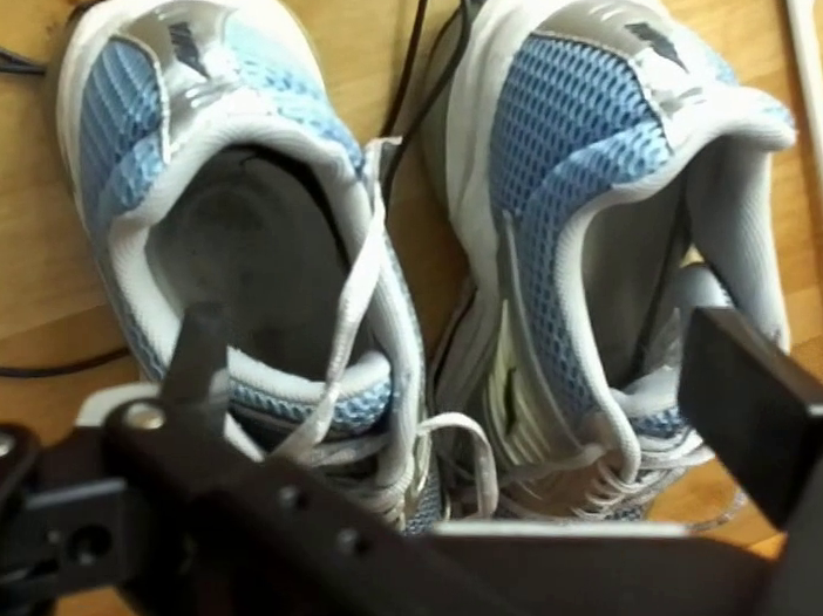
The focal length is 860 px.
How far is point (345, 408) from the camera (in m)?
0.214
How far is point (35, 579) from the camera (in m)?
0.111
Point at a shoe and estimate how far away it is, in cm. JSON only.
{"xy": [604, 138], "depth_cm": 22.6}
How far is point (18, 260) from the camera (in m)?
0.297
